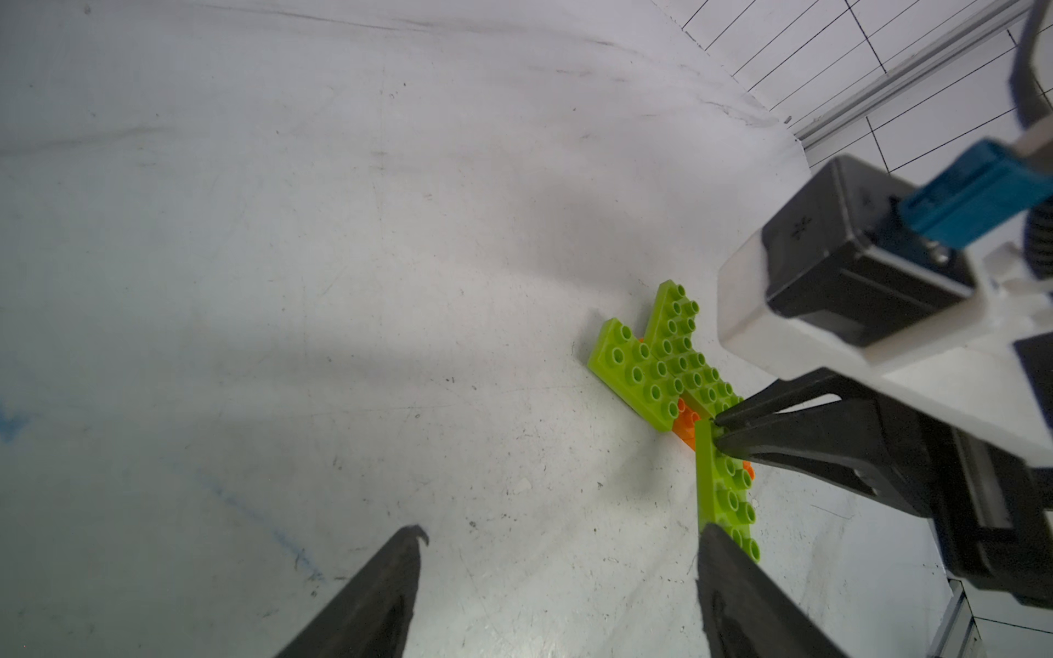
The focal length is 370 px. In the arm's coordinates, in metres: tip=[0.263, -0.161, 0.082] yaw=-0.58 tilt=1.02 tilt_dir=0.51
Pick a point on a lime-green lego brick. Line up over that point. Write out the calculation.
Lime-green lego brick: pixel (623, 364)
Going straight down, the gripper lands at: (438, 522)
Gap right in the image ≈ 0.089 m
Gap up in the image ≈ 0.072 m
Image right, in the arm's axes = (cos(yaw), sin(yaw)) = (cos(-0.58), sin(-0.58)) = (0.836, -0.548)
Image up, in the arm's axes = (-sin(yaw), cos(yaw)) = (0.548, 0.836)
Move = gap right × image right + gap up × image up = 0.089 × (0.836, -0.548) + 0.072 × (0.548, 0.836) = (0.114, 0.011) m
Goal = tip + move = (0.263, -0.161) + (0.114, 0.011) = (0.377, -0.150) m
Distance to move = √(0.114² + 0.011²) = 0.115 m
Already lined up (within 0.02 m)? 0.115 ≥ 0.02, so no
